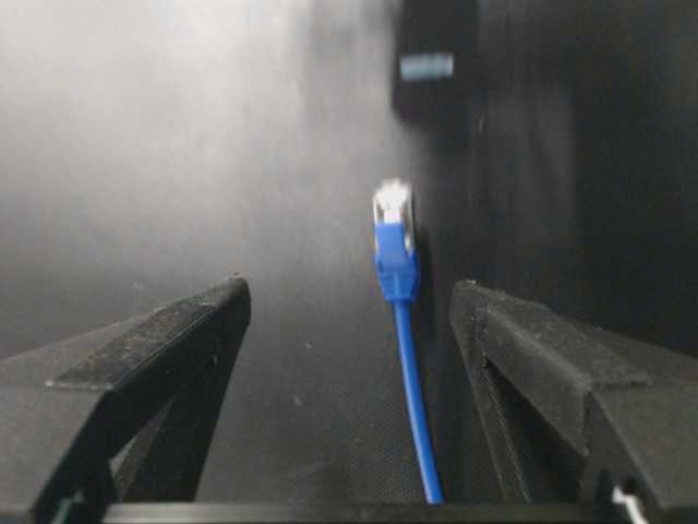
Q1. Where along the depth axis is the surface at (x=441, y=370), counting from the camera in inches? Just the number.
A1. 8.2

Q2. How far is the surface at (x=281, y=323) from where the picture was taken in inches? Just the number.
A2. 8.7

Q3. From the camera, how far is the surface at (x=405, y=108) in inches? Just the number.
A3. 9.4

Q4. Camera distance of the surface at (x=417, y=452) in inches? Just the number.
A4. 8.0

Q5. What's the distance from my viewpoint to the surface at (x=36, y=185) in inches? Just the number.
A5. 9.7

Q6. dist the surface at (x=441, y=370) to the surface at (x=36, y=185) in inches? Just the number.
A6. 6.0

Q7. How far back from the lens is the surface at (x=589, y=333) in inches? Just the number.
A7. 4.2

